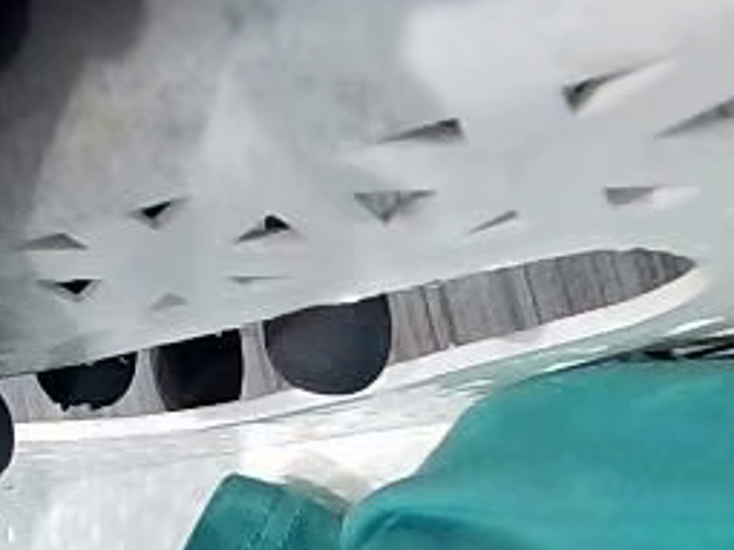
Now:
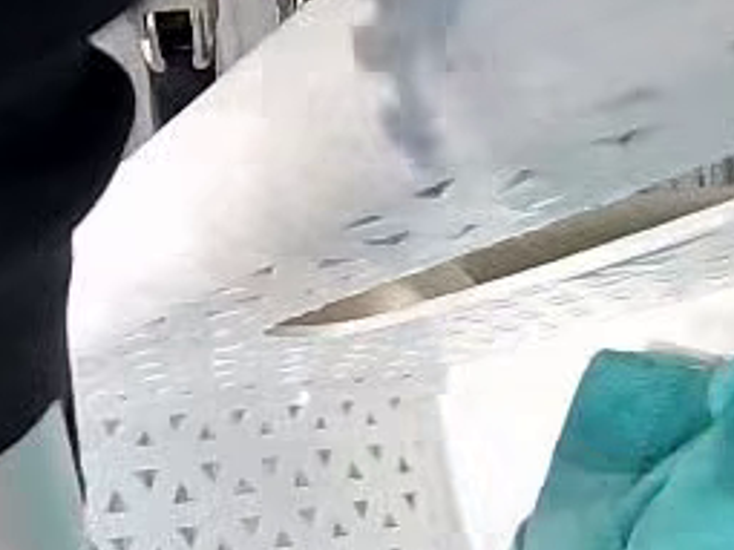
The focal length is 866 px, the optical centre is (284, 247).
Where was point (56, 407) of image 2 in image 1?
on the gripper
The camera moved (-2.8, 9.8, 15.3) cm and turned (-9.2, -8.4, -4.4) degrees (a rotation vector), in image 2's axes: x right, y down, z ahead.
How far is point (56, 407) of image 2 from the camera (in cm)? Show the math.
In image 1: it moves with the camera, so can't triangulate
Estimated depth ≈ 7.7 cm
